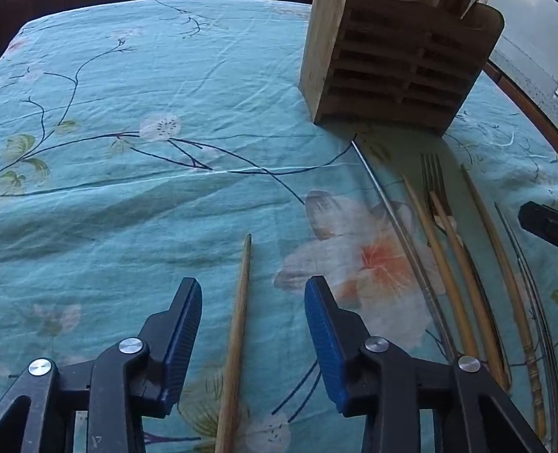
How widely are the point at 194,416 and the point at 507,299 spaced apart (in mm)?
210

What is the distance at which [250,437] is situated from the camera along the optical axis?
11.2 centimetres

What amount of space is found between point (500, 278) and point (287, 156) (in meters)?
0.180

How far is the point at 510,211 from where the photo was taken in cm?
23.2

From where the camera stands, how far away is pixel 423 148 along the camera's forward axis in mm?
249

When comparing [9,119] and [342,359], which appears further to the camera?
[9,119]

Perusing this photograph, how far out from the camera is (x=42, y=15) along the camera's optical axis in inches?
29.16

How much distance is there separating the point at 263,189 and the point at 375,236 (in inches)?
2.91

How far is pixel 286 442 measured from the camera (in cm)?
11.3

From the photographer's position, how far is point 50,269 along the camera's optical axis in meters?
0.130

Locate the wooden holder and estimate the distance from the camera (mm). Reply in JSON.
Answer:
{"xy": [397, 59], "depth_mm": 197}

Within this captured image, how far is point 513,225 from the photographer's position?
0.731 ft

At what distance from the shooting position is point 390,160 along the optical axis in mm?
229

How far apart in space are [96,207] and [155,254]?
0.154 feet

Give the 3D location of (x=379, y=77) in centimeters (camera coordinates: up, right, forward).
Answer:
(11.0, 7.8, 21.2)

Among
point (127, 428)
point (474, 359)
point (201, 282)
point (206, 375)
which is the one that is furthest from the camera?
point (201, 282)

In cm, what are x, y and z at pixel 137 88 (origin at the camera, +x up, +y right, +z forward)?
(11.3, -11.5, 22.4)

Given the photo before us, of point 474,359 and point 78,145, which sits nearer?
point 474,359
